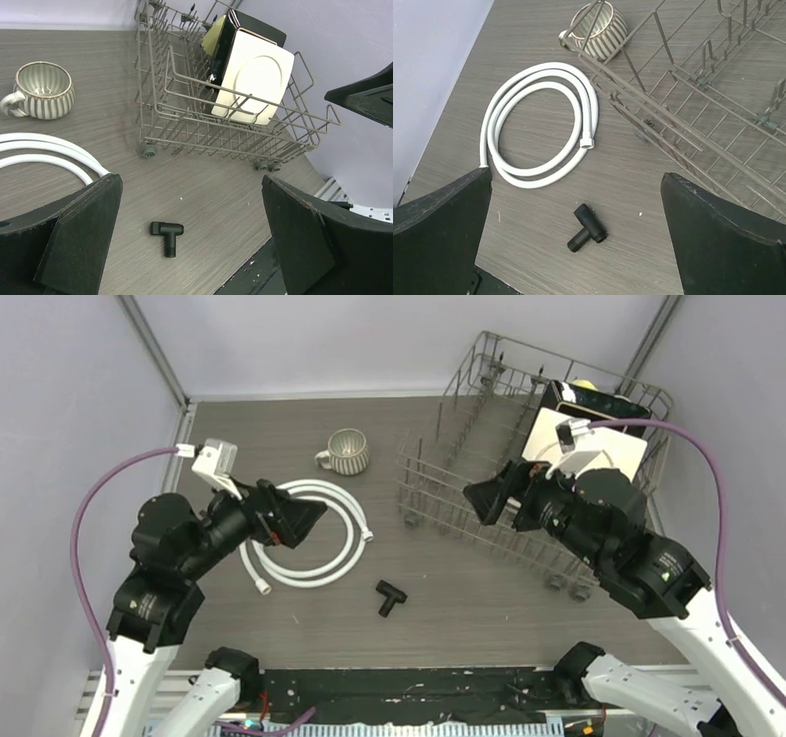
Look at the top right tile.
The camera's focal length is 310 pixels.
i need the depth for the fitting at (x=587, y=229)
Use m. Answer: Close to 0.484 m.
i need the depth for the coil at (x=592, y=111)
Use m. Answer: Close to 0.562 m.
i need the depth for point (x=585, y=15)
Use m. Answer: Close to 0.564 m.
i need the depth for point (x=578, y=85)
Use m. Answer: Close to 0.597 m.
